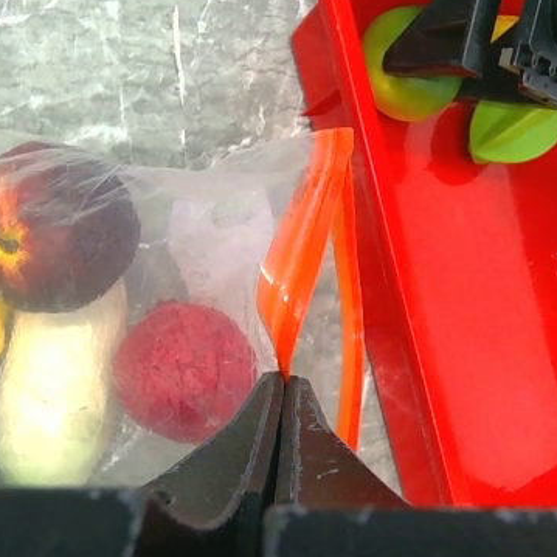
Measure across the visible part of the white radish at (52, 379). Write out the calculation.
Real size ≈ 4.7 cm
Edge pixels: (1, 371), (111, 388)
Apparent size = √((111 - 1)² + (388 - 371)²) = 111 px
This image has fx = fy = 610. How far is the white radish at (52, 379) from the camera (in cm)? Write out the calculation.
Distance = focal length · real size / apparent size = 610 · 4.7 / 111 = 25.8 cm
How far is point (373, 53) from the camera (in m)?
0.389
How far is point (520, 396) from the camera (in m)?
0.490
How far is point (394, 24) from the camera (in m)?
0.387
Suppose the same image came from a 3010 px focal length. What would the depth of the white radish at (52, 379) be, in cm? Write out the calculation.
Distance = focal length · real size / apparent size = 3010 · 4.7 / 111 = 127.5 cm
